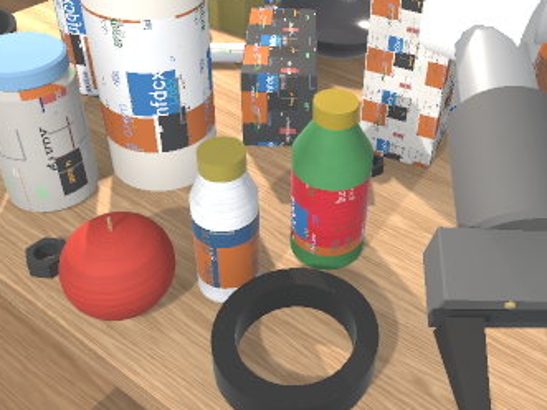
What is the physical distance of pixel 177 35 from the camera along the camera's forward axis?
1.524ft

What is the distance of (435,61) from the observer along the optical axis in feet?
1.63

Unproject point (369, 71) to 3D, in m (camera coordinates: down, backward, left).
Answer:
(-0.114, -0.532, -0.081)

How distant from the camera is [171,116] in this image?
0.51 metres

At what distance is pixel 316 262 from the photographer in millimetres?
483

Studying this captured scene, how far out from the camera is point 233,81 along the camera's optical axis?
26.66 inches

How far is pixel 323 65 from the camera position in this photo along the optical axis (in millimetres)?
703

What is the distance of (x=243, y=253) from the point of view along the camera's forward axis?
0.44 m

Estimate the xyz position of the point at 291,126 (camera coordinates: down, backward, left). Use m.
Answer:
(-0.072, -0.579, -0.017)

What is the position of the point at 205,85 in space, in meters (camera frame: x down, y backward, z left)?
(-0.096, -0.514, 0.052)

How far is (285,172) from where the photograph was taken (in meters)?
0.57

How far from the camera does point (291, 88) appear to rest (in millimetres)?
552
